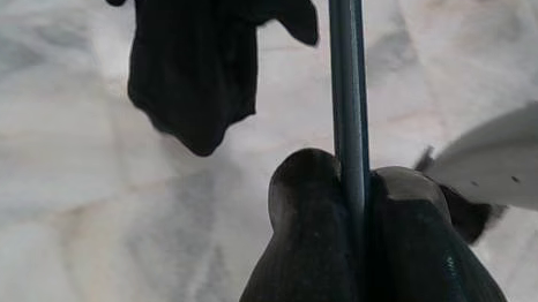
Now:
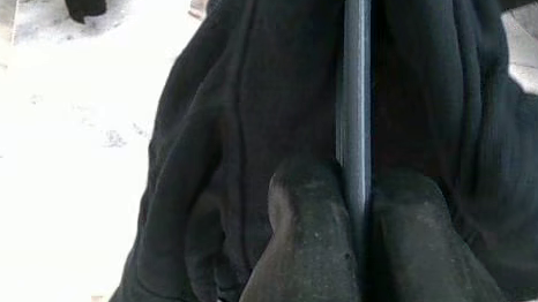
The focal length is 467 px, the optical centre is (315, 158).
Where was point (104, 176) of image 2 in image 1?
[34, 97]
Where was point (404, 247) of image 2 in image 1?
on the gripper
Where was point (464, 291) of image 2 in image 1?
on the gripper
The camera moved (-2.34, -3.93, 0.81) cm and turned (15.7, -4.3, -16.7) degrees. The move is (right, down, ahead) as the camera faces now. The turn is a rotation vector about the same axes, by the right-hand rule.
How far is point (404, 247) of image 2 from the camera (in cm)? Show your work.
Same point in image 1: it moves with the camera, so can't triangulate
Depth by eye ≈ 6.4 cm
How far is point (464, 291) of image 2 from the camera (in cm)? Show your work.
Same point in image 1: it moves with the camera, so can't triangulate
Depth by eye ≈ 5.8 cm
